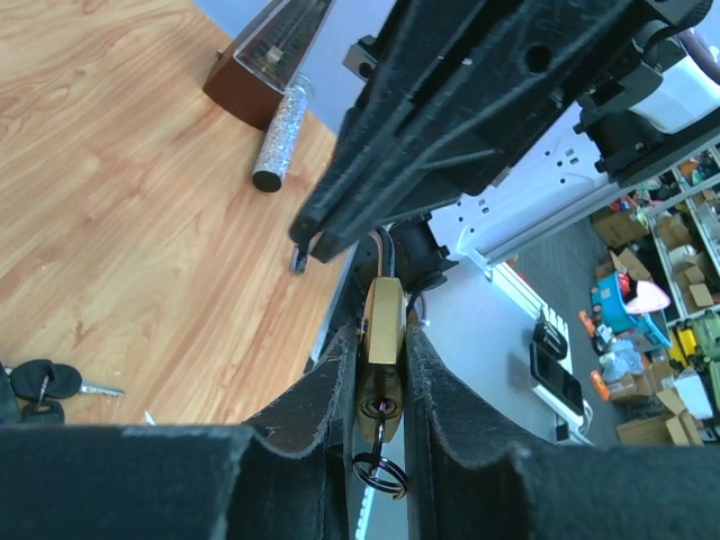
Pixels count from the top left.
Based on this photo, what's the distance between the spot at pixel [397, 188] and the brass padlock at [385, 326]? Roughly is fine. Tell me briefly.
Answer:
About 38 mm apart.
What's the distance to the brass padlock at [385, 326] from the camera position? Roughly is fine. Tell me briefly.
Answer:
125 mm or so.
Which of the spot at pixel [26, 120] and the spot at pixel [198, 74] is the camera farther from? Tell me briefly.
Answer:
The spot at pixel [198, 74] is more distant.
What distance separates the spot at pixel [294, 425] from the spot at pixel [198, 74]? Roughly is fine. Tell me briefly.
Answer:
It's about 673 mm.
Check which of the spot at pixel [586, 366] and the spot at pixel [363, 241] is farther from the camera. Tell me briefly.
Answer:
It would be the spot at pixel [586, 366].
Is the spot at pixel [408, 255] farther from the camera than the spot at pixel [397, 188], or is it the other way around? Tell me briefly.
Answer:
Looks like the spot at pixel [408, 255].
